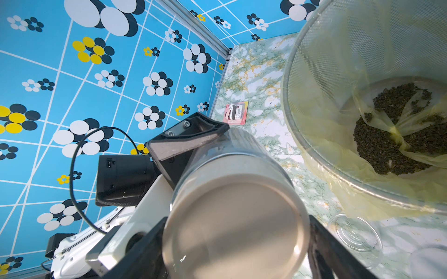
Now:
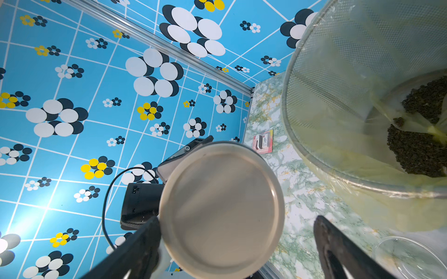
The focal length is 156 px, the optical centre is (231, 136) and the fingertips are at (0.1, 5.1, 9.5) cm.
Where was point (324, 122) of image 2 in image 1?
[315, 109]
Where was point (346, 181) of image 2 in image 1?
[349, 183]
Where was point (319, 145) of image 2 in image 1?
[318, 138]
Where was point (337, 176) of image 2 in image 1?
[339, 176]
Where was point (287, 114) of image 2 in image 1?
[287, 97]
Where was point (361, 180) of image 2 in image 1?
[365, 185]
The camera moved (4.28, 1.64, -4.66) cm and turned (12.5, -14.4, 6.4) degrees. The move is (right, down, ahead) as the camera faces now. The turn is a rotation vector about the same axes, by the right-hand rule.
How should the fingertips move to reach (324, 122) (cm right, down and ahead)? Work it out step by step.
In image 1: (315, 109)
Lens distortion: small
Corrected for the turn = (315, 109) rotated by (-12.5, 14.4, -6.4) degrees = (370, 128)
Parallax in x = 370 - 324 = 46 px
Pixels from centre = 370 - 231 = 139 px
Depth = (focal length · move right - pixels from centre · move ahead) / parallax = (156 · 4.28 - 139 · (-4.66)) / 46 = (667.68 - (-647.74)) / 46 = 1315.42 / 46 = 28.6 cm
Right of the camera ≈ 16.8 cm
Down from the camera ≈ -2.5 cm
From the fingertips = (right, down, depth) - fingertips = (16.8, -2.5, 28.6) - (0.1, 5.1, 9.5) = (16.7, -7.6, 19.1) cm
Would the fingertips close on that exact spot? no
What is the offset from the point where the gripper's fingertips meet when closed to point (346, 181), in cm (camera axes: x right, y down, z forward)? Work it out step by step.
In image 1: (349, 183)
Lens distortion: small
Corrected for the turn = (349, 183) rotated by (-12.5, 14.4, -6.4) degrees = (456, 223)
Parallax in x = 456 - 346 = 110 px
Pixels from centre = 456 - 231 = 225 px
Depth = (focal length · move right - pixels from centre · move ahead) / parallax = (156 · 4.28 - 225 · (-4.66)) / 110 = (667.68 - (-1048.5)) / 110 = 1716.18 / 110 = 15.6 cm
Right of the camera ≈ 11.4 cm
Down from the camera ≈ 4.2 cm
From the fingertips = (right, down, depth) - fingertips = (11.4, 4.2, 15.6) - (0.1, 5.1, 9.5) = (11.3, -0.9, 6.1) cm
Would the fingertips close on that exact spot? no
